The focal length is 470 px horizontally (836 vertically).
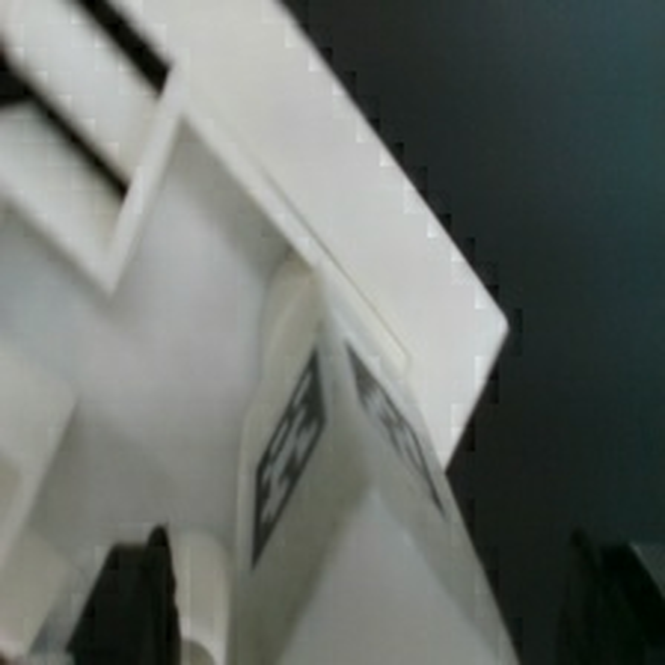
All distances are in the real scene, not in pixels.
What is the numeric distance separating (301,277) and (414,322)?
1.22 inches

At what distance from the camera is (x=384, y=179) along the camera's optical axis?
0.117 m

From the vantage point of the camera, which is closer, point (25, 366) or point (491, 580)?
point (25, 366)

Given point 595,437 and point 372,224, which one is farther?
point 595,437

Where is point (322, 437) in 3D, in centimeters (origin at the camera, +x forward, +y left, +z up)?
(7.0, 0.2, -0.9)

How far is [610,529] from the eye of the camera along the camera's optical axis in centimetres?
18.7

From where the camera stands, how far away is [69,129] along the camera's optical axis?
12.8 centimetres

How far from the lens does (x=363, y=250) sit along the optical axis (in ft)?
0.392

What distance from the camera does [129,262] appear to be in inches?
5.38

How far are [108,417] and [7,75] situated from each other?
5.9 cm

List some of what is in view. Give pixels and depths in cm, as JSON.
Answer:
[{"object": "broad white slab", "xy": [179, 268], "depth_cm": 13.9}, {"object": "tagged block", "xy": [342, 476], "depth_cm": 6.6}]

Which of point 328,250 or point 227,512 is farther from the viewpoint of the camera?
point 227,512

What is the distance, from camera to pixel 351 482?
0.063 metres

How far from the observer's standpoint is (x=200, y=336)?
0.472 feet

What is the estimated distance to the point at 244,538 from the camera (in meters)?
0.085

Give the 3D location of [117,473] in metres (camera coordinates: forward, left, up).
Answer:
(0.148, 0.069, -0.026)

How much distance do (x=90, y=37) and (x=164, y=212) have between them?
1.28 inches

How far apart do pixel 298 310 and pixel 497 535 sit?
106 millimetres
